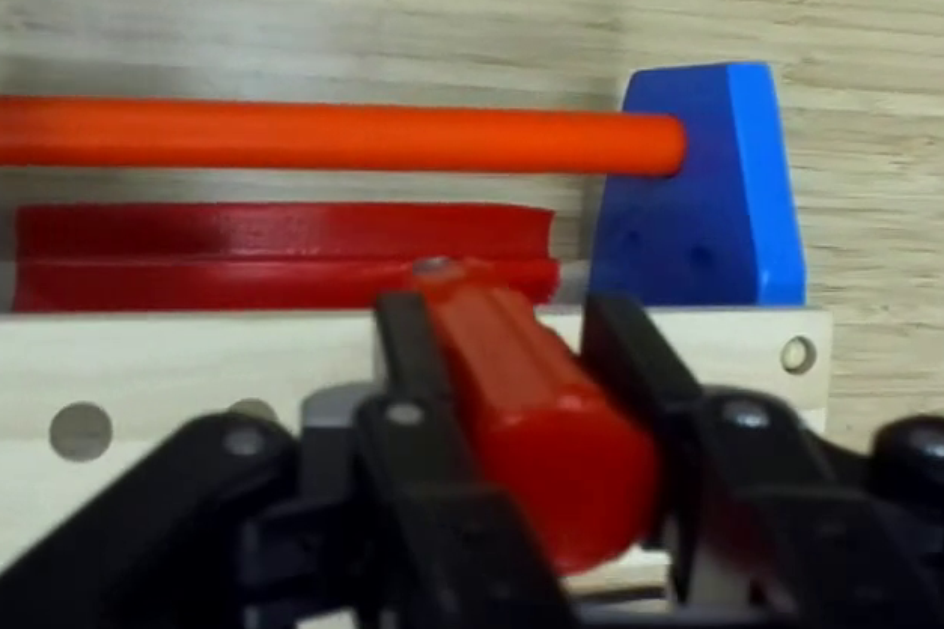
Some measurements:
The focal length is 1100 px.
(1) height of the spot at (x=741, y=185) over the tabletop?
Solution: 10.2 centimetres
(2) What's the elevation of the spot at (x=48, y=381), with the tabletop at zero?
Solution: 12.7 centimetres
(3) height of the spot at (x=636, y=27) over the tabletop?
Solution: 0.0 centimetres
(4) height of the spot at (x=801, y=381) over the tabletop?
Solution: 12.3 centimetres
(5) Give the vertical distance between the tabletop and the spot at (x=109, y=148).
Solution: 7.4 centimetres
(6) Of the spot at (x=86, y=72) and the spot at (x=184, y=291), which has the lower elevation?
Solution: the spot at (x=86, y=72)
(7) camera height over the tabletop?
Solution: 38.3 centimetres
